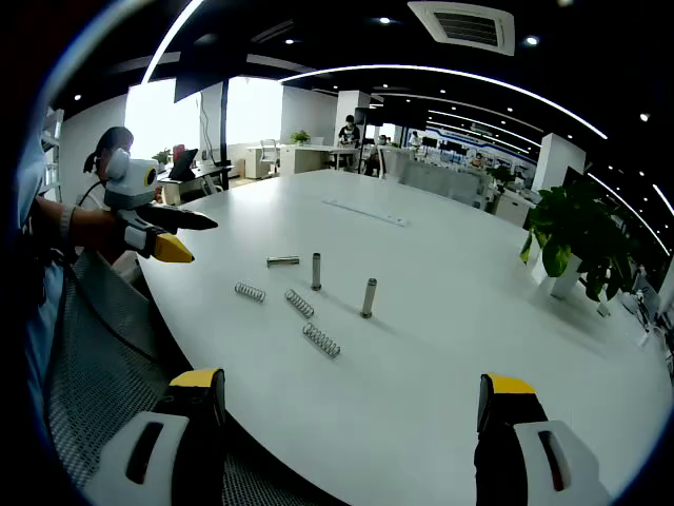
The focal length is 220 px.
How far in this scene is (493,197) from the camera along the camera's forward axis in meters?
2.391

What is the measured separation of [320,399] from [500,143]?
647.3 centimetres

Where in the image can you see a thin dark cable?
(101,323)

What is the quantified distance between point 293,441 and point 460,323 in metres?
0.275

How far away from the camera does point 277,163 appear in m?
3.886

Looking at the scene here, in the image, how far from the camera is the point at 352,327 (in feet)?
0.926

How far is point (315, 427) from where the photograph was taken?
0.168 meters

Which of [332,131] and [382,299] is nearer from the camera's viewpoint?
[382,299]

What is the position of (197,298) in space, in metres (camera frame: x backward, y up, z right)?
(-0.285, -0.044, -0.230)

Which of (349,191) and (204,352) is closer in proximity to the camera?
(204,352)

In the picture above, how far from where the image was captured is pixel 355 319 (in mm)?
294

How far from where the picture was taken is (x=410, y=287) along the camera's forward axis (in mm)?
367

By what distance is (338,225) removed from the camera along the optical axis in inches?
21.82

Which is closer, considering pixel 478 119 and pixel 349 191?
pixel 349 191

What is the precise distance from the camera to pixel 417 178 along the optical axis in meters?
1.109

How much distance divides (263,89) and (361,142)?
8.778 ft

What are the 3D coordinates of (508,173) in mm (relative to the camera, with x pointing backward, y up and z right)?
(-2419, 1407, 2340)

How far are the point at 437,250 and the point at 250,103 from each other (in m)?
4.933
